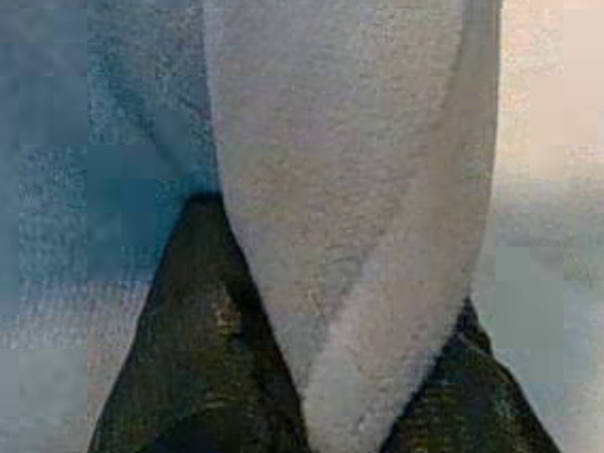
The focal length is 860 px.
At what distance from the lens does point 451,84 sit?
0.069 m

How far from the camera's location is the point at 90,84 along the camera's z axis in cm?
8.2

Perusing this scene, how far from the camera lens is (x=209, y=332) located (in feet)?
0.223

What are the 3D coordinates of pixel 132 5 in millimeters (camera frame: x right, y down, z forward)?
(-16, -21, 79)

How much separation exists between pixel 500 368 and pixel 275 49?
0.101 ft

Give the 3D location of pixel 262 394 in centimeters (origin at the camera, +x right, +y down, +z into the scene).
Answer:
(-0.3, 1.2, 6.4)

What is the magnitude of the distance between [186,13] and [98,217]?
0.023 metres

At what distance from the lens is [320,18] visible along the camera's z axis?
7.0 centimetres

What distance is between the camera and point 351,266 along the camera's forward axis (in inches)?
2.70

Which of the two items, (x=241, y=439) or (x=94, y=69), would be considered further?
(x=94, y=69)

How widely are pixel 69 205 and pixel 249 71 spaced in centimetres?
2.6

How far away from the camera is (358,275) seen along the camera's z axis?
0.224ft

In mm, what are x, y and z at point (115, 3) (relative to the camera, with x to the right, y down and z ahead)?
(-18, -21, 79)

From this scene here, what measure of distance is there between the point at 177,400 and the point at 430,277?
0.021 metres

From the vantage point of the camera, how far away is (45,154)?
85mm

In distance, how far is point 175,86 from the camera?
82mm

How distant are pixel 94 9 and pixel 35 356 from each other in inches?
1.41

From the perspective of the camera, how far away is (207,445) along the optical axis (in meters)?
0.062
